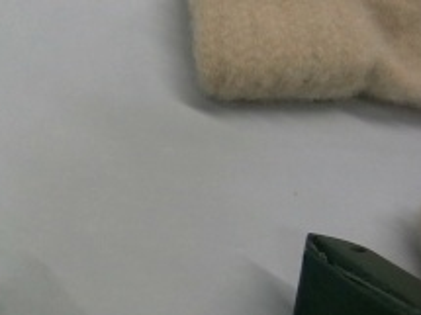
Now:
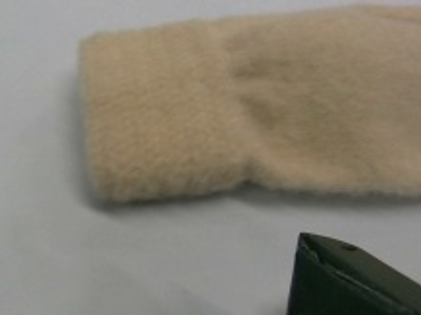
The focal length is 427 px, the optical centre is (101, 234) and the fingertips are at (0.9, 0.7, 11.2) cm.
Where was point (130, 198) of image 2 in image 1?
[238, 94]
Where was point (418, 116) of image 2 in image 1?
out of view
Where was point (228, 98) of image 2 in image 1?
[352, 1]
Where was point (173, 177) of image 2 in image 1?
[293, 70]
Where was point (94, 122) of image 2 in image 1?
[207, 12]
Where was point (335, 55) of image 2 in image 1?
out of view
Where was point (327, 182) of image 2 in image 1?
out of view
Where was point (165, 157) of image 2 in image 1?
[286, 49]
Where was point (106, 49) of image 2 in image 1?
out of view
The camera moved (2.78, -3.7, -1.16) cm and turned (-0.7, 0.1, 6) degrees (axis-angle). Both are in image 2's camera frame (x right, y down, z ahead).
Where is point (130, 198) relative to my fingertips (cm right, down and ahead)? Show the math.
Same point in image 1: (238, 94)
Lens distortion: small
Corrected for the turn = (238, 94) rotated by (0.7, -0.1, -6) degrees = (222, 75)
Parallax in y = 75 - 198 = -123 px
Pixels from centre = 75 - 234 = -159 px
Depth = (focal length · move down - pixels from centre · move ahead) / parallax = (427 · (-3.7) - (-159) · (-1.16)) / (-123) = (-1579.9 - 184.44) / (-123) = -1764.34 / (-123) = 14.3 cm
Right of the camera = (x - centre x) · depth / focal length = (130 - 101) · 14.3 / 427 = 1.0 cm
Down from the camera = (y - centre y) · depth / focal length = (198 - 234) · 14.3 / 427 = -1.2 cm
From the fingertips = (right, down, depth) - fingertips = (1.0, -1.2, 14.3) - (0.9, 0.7, 11.2) = (0.1, -1.9, 3.1) cm
Would the fingertips close on that exact spot? no
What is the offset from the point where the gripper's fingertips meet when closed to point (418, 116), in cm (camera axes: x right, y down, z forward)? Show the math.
Same point in image 1: out of view, so can't triangulate
Depth by eye ≈ 13.8 cm
Right of the camera ≈ 10.4 cm
Down from the camera ≈ -3.9 cm
From the fingertips = (right, down, depth) - fingertips = (10.4, -3.9, 13.8) - (0.9, 0.7, 11.2) = (9.5, -4.6, 2.6) cm
Would the fingertips close on that exact spot? no
